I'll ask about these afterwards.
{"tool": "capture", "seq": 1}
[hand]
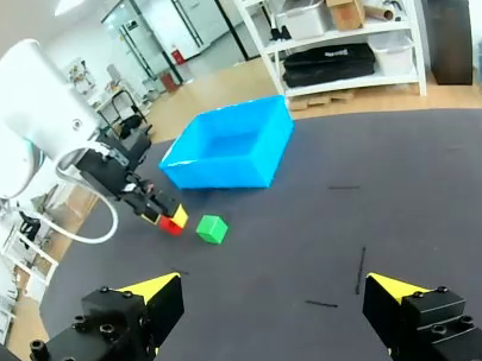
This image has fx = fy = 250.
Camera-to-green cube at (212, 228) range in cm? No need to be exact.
36
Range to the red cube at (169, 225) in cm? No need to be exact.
42
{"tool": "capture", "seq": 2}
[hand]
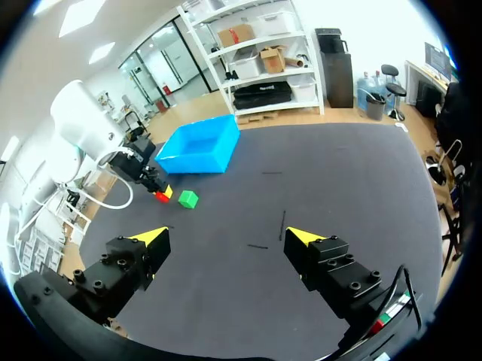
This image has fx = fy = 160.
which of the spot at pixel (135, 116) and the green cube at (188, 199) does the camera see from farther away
spot at pixel (135, 116)
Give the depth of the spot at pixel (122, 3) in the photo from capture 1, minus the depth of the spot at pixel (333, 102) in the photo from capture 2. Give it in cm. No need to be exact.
203
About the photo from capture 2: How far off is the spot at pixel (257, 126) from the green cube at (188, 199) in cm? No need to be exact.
161
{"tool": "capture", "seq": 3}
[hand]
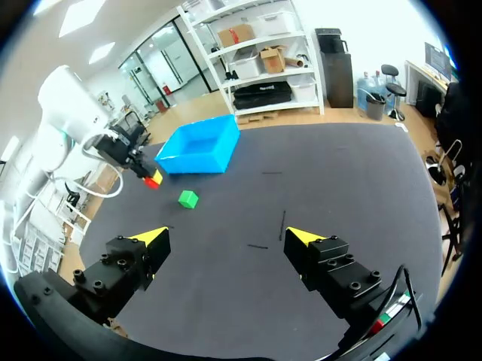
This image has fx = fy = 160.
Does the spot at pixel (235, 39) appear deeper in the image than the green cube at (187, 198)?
Yes
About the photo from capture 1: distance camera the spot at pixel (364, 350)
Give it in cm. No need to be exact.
18
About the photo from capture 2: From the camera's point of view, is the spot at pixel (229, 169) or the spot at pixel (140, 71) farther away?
spot at pixel (140, 71)
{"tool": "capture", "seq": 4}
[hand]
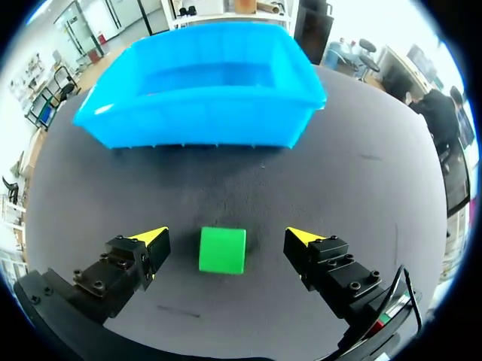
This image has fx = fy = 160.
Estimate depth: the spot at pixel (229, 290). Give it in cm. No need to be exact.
11
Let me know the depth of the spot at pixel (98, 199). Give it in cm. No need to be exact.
14
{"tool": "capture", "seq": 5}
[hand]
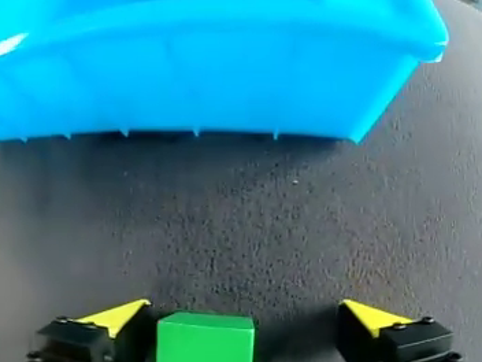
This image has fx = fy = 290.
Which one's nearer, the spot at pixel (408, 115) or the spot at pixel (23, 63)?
spot at pixel (23, 63)
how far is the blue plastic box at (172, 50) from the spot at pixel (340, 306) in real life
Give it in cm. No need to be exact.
11
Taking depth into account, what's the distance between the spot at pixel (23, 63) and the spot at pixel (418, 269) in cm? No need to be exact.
18
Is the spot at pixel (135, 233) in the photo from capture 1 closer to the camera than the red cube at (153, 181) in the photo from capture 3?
No
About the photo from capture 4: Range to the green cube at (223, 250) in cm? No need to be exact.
9
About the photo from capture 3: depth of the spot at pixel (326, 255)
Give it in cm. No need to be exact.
6
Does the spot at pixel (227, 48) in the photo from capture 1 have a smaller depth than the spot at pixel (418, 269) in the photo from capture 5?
No
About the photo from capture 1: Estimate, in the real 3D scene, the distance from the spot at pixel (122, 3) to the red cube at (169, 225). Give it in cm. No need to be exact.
510
